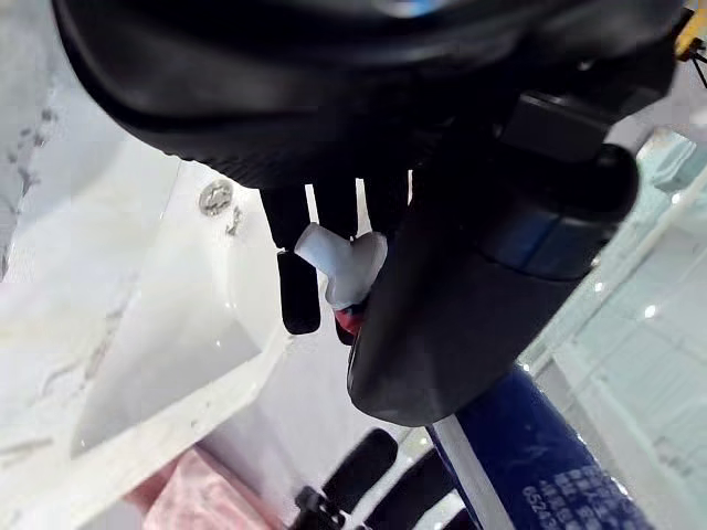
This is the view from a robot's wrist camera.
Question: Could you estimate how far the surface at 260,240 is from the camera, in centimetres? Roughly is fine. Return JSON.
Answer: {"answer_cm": 54}

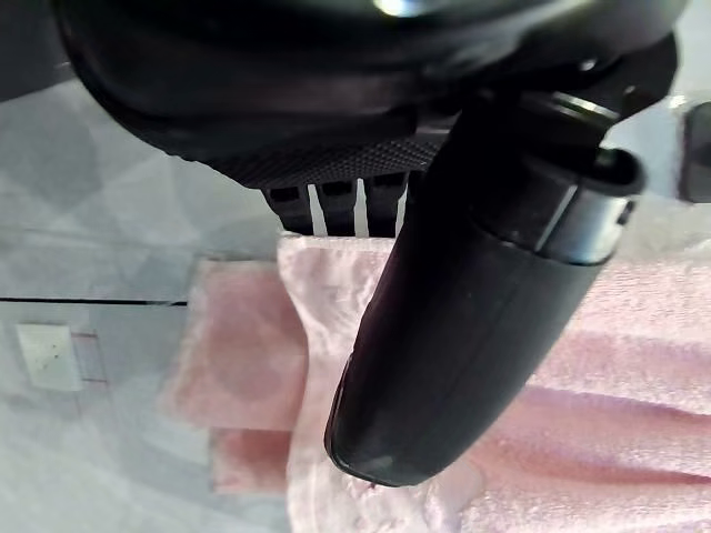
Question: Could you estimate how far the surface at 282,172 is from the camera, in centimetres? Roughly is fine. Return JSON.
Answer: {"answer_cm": 8}

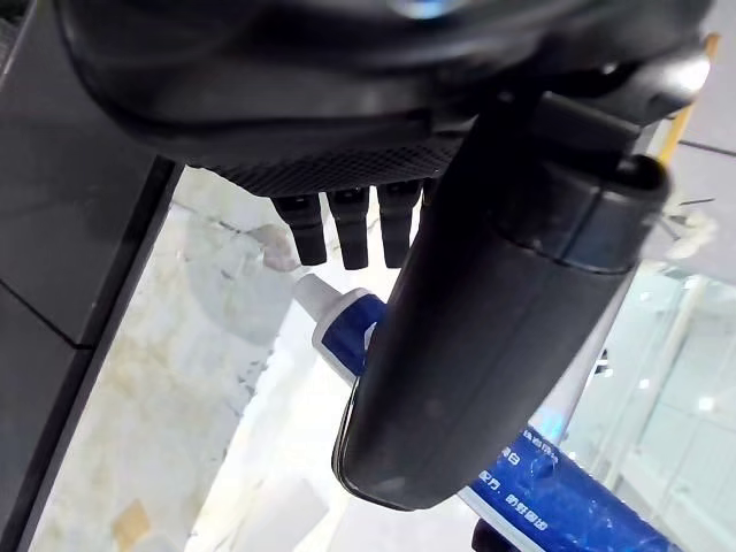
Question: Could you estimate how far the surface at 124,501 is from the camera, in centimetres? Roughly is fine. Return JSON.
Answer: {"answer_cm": 25}

